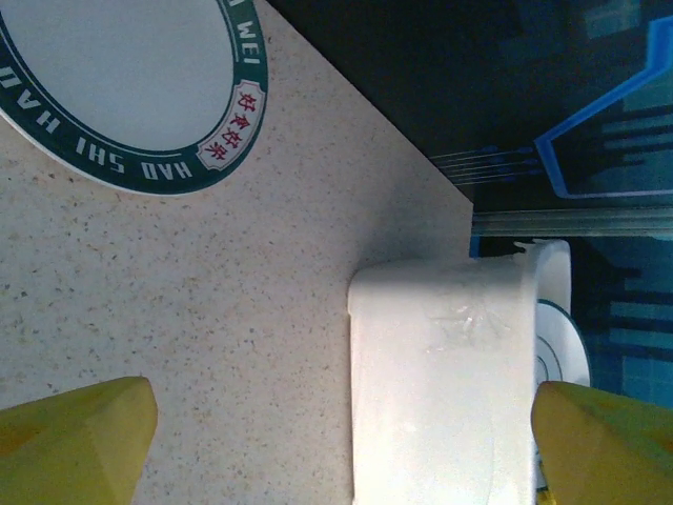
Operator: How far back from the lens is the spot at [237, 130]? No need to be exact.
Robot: 28 cm
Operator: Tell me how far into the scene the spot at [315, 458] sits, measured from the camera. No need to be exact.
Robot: 38 cm
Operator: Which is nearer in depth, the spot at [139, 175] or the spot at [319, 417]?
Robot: the spot at [139, 175]
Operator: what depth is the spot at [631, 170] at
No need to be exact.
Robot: 53 cm
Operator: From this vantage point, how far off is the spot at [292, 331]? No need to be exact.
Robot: 35 cm
